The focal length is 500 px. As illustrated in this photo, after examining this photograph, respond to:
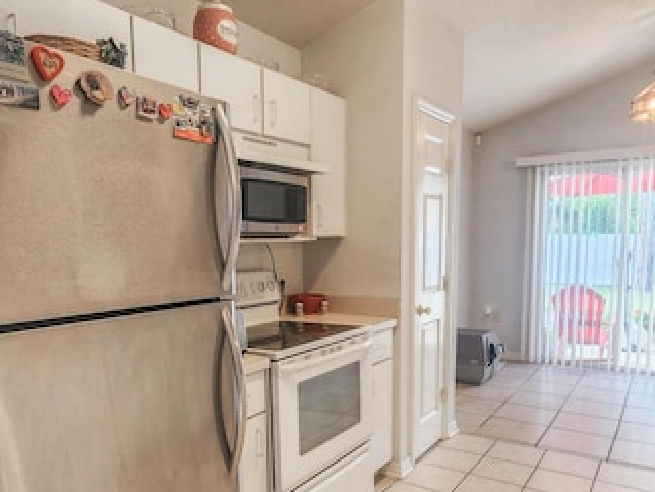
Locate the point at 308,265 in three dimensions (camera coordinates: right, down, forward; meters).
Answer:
(-0.12, 0.14, 3.02)

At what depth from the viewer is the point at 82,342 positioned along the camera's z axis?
1.04 m

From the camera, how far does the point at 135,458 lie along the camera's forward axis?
1.12 meters

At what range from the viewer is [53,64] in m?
1.01

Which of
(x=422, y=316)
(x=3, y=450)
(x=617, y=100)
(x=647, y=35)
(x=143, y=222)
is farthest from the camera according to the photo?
(x=617, y=100)

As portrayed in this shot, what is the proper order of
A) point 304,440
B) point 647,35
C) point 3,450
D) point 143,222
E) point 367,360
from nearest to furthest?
point 3,450 < point 143,222 < point 304,440 < point 367,360 < point 647,35

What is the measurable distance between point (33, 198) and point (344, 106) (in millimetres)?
2099

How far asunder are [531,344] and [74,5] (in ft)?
16.6

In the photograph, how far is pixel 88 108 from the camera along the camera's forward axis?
1.08m

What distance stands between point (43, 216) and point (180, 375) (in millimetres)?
499

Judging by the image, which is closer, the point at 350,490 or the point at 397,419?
the point at 350,490

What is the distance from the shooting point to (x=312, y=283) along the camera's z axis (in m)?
3.00

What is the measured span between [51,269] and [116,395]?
319 millimetres

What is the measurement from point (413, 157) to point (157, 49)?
4.61 ft

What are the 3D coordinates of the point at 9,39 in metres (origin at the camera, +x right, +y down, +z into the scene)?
(-0.59, -0.37, 0.96)

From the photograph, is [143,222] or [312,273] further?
[312,273]

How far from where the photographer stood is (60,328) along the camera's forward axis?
3.29ft

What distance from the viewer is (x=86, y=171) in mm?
1069

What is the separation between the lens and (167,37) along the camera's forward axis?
1881mm

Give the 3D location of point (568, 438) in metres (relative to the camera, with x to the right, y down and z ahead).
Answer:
(1.59, 1.30, 3.23)

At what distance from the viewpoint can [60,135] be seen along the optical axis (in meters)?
1.03

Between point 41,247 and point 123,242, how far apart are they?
7.2 inches

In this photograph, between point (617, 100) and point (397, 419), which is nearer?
point (397, 419)
